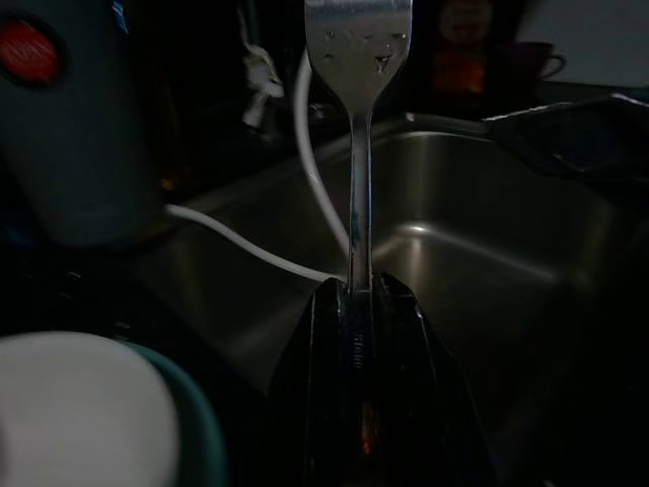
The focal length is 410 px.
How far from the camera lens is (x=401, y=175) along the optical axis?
657 millimetres

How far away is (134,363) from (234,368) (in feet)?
0.242

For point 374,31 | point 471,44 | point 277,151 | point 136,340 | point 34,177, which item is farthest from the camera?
point 471,44

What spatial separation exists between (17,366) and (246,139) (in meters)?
0.419

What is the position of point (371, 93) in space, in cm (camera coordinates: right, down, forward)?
(1.2, -3.9, 10.8)

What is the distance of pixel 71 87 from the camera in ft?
0.998

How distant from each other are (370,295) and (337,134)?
1.736 feet

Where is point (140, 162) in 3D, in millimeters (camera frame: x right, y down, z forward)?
(-167, -70, 373)

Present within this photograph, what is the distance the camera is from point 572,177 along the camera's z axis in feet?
0.541

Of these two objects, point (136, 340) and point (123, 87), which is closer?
point (136, 340)

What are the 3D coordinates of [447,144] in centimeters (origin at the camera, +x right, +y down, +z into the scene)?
(19.1, -14.8, 63.8)

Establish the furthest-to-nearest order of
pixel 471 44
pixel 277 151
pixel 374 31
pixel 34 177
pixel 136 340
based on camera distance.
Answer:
pixel 471 44, pixel 277 151, pixel 34 177, pixel 136 340, pixel 374 31

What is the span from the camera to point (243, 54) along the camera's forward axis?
1.736 feet

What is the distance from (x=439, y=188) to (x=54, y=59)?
53.2 cm

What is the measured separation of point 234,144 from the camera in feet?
1.804

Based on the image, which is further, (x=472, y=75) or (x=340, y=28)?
(x=472, y=75)

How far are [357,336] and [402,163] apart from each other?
1.947 ft

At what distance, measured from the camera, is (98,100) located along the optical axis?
1.054ft

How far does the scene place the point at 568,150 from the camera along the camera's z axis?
16.0 centimetres

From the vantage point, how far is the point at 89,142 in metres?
0.328

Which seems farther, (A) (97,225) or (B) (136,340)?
(A) (97,225)

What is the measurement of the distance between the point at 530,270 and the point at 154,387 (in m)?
0.586

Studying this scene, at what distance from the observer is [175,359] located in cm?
24.7
